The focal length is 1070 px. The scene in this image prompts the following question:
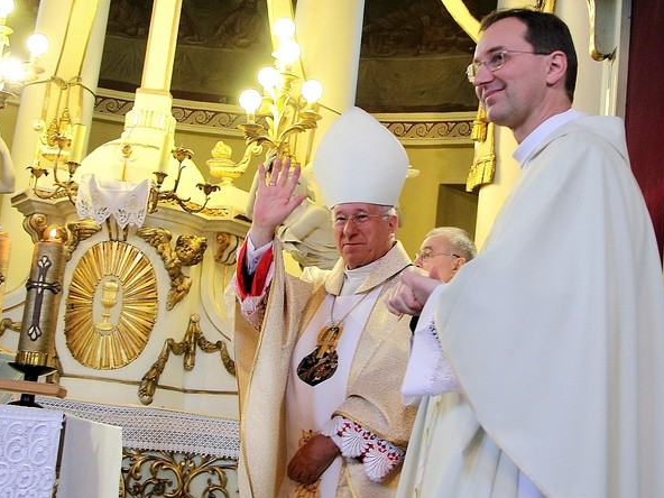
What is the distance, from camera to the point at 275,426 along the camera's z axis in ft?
10.4

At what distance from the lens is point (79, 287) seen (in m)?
5.26

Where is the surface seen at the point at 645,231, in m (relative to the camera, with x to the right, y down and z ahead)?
(0.64, -0.04, 2.19)

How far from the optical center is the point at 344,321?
344 centimetres

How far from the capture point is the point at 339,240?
11.4ft

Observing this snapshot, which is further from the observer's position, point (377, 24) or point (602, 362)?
point (377, 24)

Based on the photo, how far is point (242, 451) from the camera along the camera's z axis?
3.15 metres

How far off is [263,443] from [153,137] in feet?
10.4

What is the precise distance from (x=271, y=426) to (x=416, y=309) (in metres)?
1.07

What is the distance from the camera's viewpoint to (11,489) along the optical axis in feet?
7.92

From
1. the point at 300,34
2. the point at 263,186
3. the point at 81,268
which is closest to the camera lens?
the point at 263,186

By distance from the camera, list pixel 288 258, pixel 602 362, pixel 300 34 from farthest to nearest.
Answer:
pixel 300 34 > pixel 288 258 > pixel 602 362

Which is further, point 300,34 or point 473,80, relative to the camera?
point 300,34

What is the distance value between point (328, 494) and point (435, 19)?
9.75 m

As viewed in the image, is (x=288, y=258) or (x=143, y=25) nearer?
(x=288, y=258)

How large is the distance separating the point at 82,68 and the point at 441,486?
6.65m

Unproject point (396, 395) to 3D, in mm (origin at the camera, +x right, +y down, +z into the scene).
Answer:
(188, 428, 3145)

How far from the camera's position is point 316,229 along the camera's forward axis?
17.9 feet

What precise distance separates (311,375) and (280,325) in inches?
7.9

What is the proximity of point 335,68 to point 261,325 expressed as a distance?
4646 mm

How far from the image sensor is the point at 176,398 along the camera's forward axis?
5270 millimetres

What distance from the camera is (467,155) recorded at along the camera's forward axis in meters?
11.5

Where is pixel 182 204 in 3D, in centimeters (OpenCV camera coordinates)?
(-76, -23, 546)
